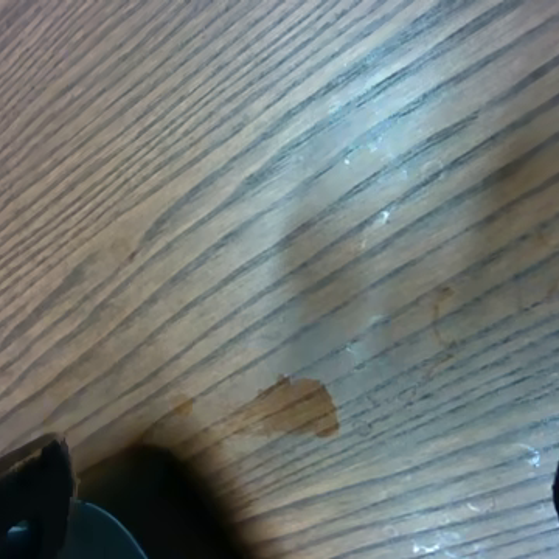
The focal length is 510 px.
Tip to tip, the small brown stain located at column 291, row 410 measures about 3.5 cm.
